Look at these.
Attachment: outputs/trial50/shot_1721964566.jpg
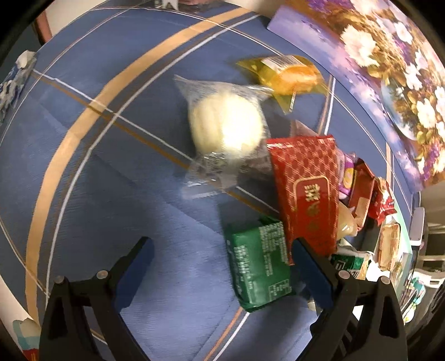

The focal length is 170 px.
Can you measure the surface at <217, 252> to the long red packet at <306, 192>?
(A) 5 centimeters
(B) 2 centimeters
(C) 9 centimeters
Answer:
(C)
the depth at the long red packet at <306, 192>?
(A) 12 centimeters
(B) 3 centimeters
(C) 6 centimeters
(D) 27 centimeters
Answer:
(A)
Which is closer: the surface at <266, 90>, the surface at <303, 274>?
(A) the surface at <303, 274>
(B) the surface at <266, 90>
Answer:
(A)
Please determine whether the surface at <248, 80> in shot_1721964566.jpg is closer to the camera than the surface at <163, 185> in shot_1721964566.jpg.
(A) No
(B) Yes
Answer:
(A)
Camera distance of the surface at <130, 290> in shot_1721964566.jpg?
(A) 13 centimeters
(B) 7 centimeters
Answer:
(B)
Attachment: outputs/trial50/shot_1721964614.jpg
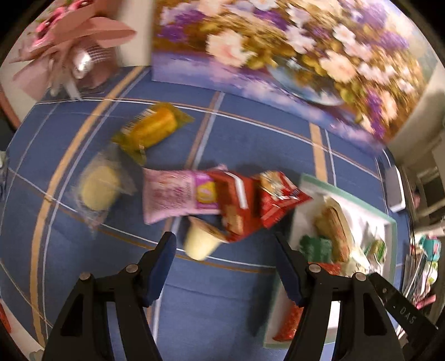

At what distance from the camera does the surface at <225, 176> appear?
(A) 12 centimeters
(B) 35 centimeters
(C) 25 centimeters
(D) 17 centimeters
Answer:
(D)
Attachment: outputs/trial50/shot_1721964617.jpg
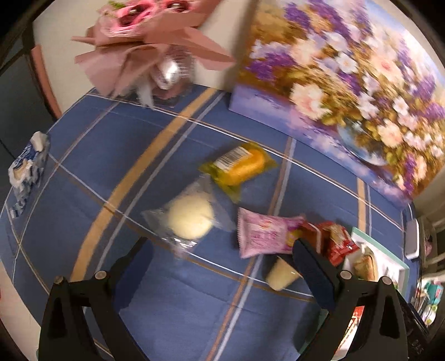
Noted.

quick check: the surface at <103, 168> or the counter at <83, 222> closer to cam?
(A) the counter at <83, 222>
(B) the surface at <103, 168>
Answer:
(A)
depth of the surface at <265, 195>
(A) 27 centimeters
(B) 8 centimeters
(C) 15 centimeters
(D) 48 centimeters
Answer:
(A)
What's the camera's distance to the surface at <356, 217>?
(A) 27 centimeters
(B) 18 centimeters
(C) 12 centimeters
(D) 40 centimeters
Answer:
(A)
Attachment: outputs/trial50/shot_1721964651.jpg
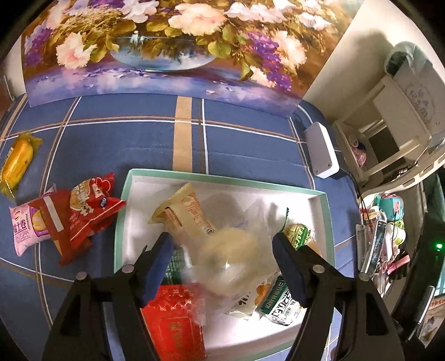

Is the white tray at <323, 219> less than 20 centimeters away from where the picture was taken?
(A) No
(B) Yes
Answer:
(A)
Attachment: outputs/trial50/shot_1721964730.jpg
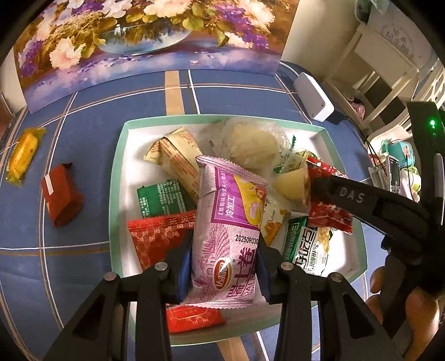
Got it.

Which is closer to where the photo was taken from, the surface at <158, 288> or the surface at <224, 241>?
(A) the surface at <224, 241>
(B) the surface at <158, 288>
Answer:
(B)
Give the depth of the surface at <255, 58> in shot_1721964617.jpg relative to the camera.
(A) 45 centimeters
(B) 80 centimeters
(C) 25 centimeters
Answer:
(C)
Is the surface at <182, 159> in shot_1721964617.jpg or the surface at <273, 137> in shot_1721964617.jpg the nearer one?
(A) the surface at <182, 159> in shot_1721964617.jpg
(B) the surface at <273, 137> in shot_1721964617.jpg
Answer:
(A)
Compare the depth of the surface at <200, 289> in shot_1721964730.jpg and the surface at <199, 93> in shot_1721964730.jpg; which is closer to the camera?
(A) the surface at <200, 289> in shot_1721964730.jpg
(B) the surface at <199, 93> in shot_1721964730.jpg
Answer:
(A)
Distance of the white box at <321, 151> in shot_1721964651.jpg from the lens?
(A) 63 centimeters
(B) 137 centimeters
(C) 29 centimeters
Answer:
(C)
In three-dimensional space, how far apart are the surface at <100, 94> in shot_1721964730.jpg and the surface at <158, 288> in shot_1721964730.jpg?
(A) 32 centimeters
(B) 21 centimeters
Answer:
(A)
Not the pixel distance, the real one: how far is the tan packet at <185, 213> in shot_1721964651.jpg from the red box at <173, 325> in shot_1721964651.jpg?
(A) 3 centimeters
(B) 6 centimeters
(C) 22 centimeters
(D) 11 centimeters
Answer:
(D)
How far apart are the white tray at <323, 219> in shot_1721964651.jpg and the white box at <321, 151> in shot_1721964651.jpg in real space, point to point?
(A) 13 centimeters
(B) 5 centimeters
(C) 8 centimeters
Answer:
(A)
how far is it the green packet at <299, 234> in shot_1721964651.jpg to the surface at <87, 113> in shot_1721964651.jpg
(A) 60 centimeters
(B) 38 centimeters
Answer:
(B)
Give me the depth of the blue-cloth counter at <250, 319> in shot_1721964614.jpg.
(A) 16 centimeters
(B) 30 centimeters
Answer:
(A)
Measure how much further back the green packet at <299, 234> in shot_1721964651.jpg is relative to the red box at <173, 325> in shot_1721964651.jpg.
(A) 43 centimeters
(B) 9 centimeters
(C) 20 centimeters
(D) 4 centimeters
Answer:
(B)
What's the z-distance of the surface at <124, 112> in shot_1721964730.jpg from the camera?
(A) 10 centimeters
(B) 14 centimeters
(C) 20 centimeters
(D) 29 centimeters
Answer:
(C)
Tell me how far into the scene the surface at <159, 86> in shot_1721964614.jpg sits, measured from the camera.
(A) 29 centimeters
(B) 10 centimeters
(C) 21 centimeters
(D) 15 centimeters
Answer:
(A)
